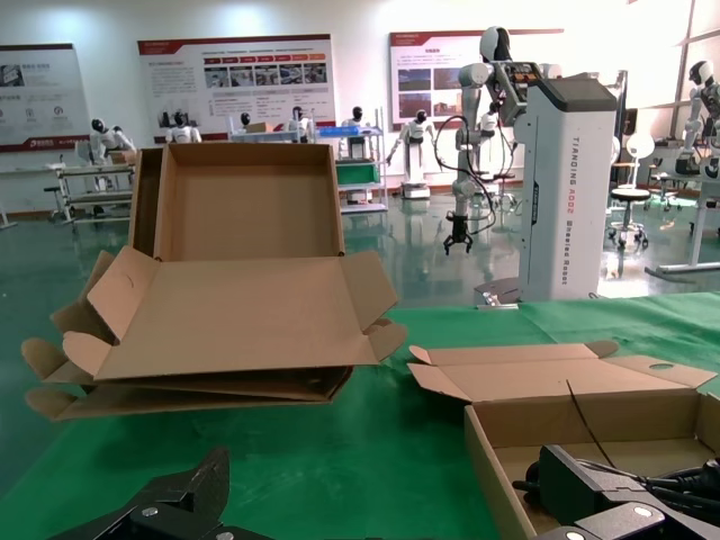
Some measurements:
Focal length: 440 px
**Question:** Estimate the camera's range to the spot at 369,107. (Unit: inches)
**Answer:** 236.0 inches or so.

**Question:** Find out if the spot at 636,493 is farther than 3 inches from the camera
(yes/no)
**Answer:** Yes.

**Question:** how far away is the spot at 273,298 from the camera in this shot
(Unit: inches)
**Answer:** Close to 20.6 inches.

